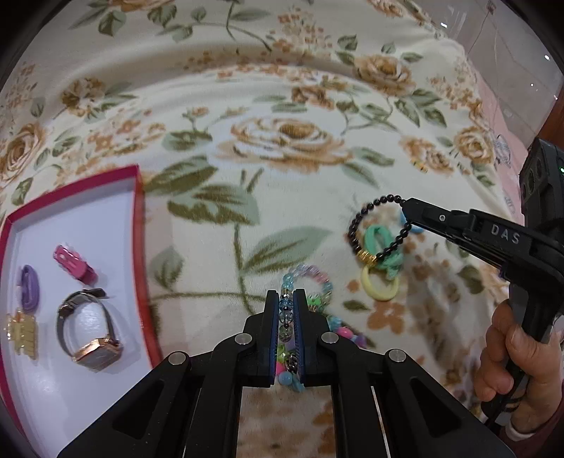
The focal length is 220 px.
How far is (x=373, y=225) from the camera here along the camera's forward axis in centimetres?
19.9

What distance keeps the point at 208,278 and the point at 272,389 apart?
0.297ft

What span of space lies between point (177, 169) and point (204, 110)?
124 millimetres

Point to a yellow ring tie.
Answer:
(381, 285)

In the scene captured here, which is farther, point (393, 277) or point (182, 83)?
point (182, 83)

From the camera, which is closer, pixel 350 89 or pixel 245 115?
pixel 245 115

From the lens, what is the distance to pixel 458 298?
0.173m

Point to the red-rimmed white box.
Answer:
(71,211)

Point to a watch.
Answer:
[92,335]

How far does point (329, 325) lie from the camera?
0.469 ft

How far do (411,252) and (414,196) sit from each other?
9.1 centimetres

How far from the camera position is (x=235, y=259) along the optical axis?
0.163 metres

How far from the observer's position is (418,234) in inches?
8.26

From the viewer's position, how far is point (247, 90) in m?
0.292

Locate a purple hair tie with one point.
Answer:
(29, 287)

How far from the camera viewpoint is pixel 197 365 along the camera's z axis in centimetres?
6.7

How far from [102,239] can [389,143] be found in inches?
15.70

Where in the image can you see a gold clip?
(21,329)

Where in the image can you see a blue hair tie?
[417,229]

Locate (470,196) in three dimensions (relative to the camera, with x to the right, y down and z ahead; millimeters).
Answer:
(354, -86, 297)

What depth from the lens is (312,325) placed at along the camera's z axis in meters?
0.089

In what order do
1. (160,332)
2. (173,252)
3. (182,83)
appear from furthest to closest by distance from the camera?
(182,83) → (173,252) → (160,332)

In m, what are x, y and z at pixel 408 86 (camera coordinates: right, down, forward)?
(0.325, -0.411, 0.396)
